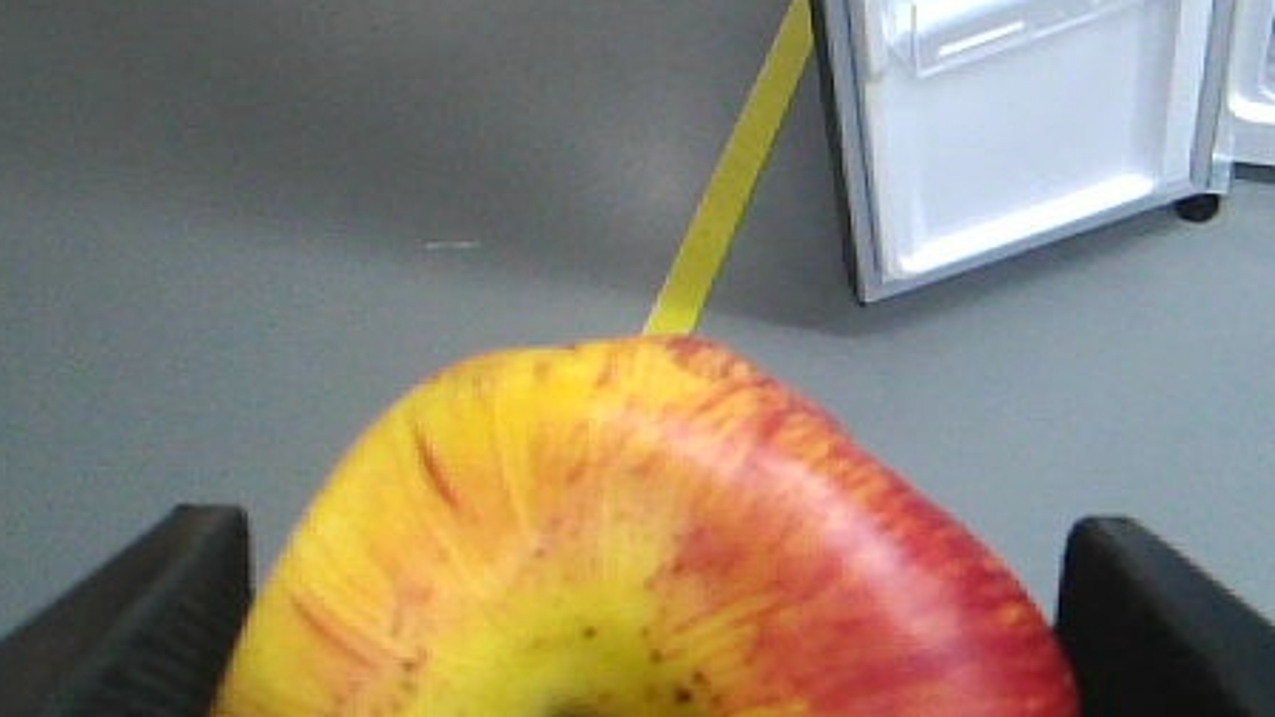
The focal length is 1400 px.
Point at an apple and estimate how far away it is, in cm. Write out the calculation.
Pixel: (624, 689)
Endpoints: (231, 662), (1065, 662)
Span in pixels = 1065 - 231 = 834 px
True span: about 6.3 cm
Depth = focal length * true span / span in pixels = 1400 * 6.3 / 834 = 10.6 cm
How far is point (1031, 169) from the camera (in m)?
1.381
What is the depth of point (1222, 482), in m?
1.305
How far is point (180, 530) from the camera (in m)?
0.112
